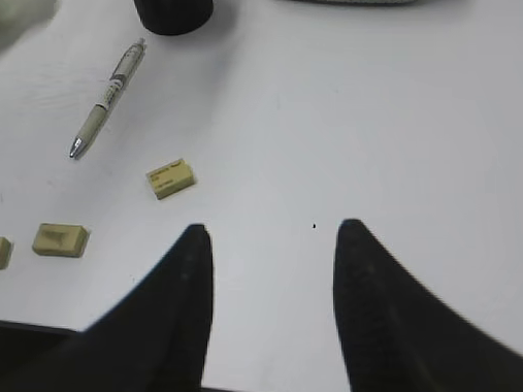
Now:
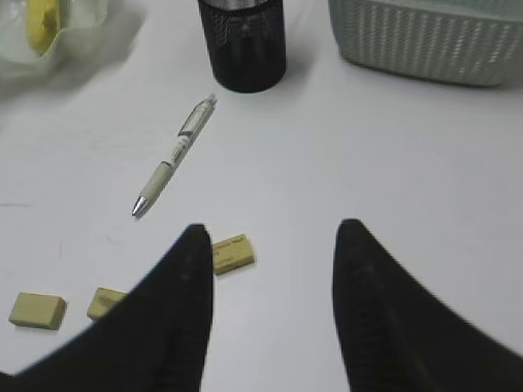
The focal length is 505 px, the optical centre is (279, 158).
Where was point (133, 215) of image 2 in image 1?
[71, 156]
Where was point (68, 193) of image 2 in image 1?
[4, 145]
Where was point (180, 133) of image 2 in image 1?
[111, 77]
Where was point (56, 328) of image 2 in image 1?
[3, 267]
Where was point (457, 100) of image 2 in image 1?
[379, 19]
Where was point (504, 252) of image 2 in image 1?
[429, 144]
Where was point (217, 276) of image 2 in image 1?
[160, 201]
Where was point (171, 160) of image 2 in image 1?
[105, 103]
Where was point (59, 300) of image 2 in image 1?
[3, 240]
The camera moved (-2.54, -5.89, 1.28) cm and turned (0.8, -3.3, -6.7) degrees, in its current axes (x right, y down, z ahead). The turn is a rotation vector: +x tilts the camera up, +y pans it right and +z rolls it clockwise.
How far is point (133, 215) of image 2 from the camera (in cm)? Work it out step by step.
Match in image 1: (71, 156)
Lens distortion: small
Without the rotation = (71, 156) rotated by (-0.8, 3.3, 6.7) degrees = (105, 141)
Shift in y = 141 - 215 = -74 px
Pixels from centre = 141 - 158 = -17 px
Depth = (focal length · move down - pixels from centre · move ahead) / shift = (505 · (-5.89) - (-17) · 1.28) / (-74) = (-2974.45 - (-21.76)) / (-74) = -2952.69 / (-74) = 39.9 cm
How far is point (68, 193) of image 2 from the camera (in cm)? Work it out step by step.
Match in image 1: (4, 145)
Lens distortion: small
Without the rotation = (4, 145) rotated by (-0.8, 3.3, 6.7) degrees = (44, 123)
Shift in y = 123 - 193 = -70 px
Pixels from centre = 123 - 158 = -35 px
Depth = (focal length · move down - pixels from centre · move ahead) / shift = (505 · (-5.89) - (-35) · 1.28) / (-70) = (-2974.45 - (-44.8)) / (-70) = -2929.65 / (-70) = 41.9 cm
